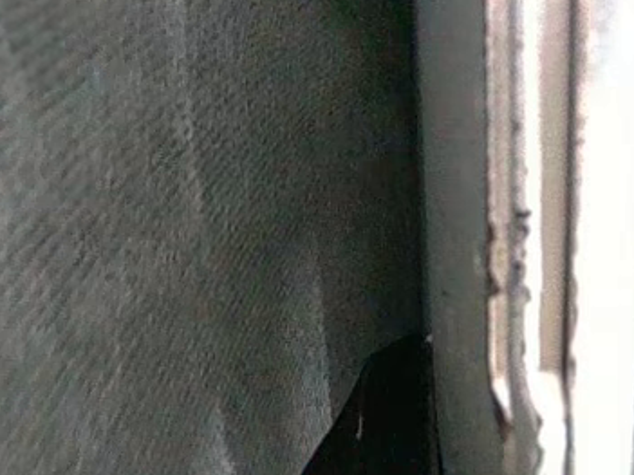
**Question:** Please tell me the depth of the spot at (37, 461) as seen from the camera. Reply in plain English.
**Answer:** Its depth is about 7.3 centimeters.

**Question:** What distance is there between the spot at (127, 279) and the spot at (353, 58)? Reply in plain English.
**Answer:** Around 4.3 centimeters.

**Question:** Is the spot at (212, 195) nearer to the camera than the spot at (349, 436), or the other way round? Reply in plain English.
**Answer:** The spot at (349, 436) is closer to the camera.

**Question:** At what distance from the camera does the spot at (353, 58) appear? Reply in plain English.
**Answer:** The camera is 9.7 centimeters from the spot at (353, 58).

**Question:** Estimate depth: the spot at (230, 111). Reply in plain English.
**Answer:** 9.3 centimeters.

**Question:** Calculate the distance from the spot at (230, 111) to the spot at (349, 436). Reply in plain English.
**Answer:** My estimate is 4.5 centimeters.

